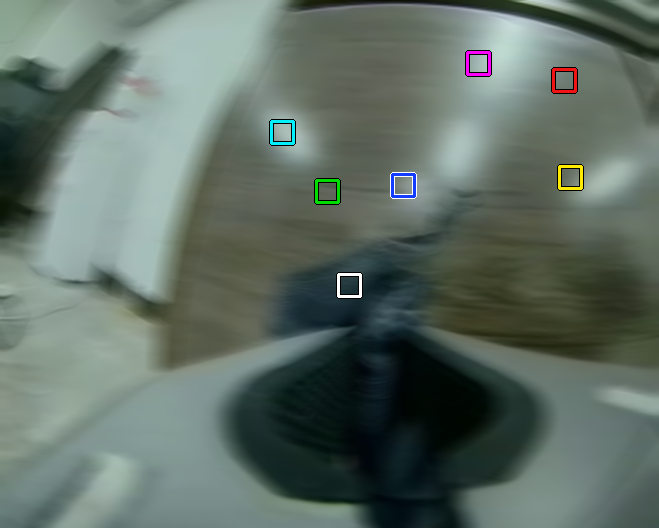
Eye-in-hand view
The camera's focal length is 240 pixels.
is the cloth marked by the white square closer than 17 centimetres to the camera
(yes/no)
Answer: Yes.
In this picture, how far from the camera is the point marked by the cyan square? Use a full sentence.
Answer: The z-distance from the camera to the point marked by the cyan square is 14.7 centimetres.
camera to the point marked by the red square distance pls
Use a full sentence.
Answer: The point marked by the red square sits 8.4 centimetres from the camera.
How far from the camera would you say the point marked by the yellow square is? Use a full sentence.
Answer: Measured from the camera, the point marked by the yellow square is 9.0 centimetres away.
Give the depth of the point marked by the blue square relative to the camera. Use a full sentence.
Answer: The depth of the point marked by the blue square is 12.2 centimetres.
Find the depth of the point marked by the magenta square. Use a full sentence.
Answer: From the lens, the point marked by the magenta square is about 10.6 centimetres away.
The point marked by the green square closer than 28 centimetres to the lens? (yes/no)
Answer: Yes.
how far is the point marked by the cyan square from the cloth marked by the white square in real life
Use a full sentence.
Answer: The Euclidean distance from the cloth marked by the white square to the point marked by the cyan square measures 11.5 centimetres.
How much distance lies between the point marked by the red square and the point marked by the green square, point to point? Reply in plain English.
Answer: Straight-line distance, the point marked by the red square to the point marked by the green square: 20.0 centimetres.
